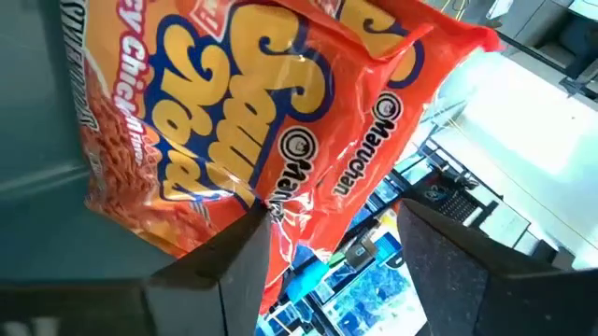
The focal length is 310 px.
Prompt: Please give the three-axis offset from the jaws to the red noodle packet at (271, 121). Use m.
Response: 0.02 left; 0.03 up; 0.00 forward

